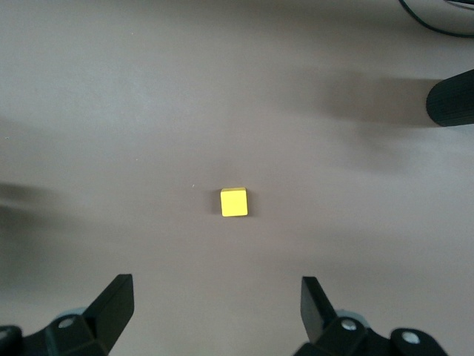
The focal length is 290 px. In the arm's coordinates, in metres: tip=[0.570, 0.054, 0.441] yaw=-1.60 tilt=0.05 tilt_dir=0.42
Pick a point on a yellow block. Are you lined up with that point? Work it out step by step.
Yellow block: at (233, 202)
Spot straight below the gripper: (235, 195)
Offset right in the picture ≈ -0.005 m
Offset up in the picture ≈ -0.012 m
Picture right, in the arm's axes = (cos(yaw), sin(yaw)) = (cos(-1.60), sin(-1.60)) = (-0.029, -1.000)
Picture up, in the arm's axes = (-sin(yaw), cos(yaw)) = (1.000, -0.029)
Move = offset right × picture right + offset up × picture up = -0.005 × (-0.029, -1.000) + (-0.012) × (1.000, -0.029) = (-0.012, 0.005) m
Goal = tip + move = (0.570, 0.054) + (-0.012, 0.005) = (0.558, 0.059) m
Length of the move = √((-0.012)² + 0.005²) = 0.013 m
Lined up (within 0.02 m)? 0.013 < 0.02, so yes
